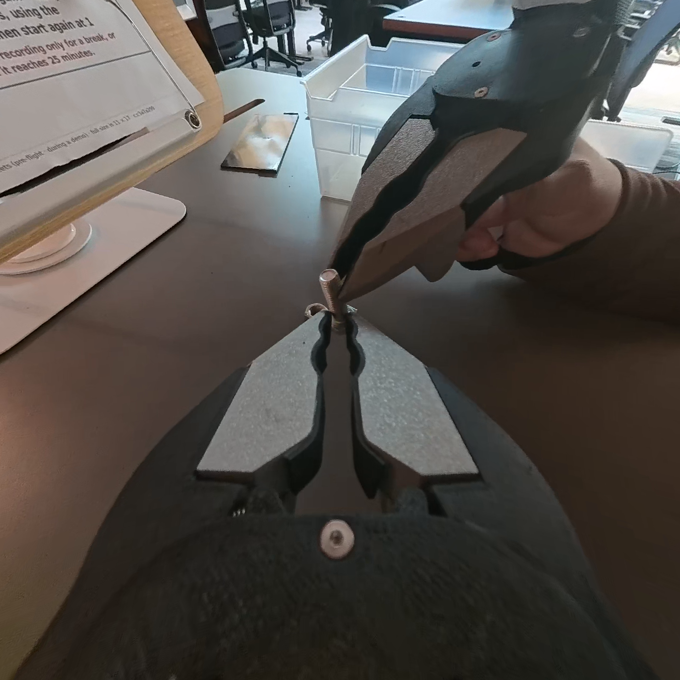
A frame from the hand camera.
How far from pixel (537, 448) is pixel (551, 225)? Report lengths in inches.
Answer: Approx. 5.4 in.
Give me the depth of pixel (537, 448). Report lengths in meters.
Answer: Approx. 0.172 m.
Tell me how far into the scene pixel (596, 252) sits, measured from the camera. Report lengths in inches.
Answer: Approx. 7.6 in.
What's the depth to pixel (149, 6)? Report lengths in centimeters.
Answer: Approx. 21.4 cm.
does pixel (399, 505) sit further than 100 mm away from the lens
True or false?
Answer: False.
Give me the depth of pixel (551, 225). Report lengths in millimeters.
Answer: Approx. 179 mm.
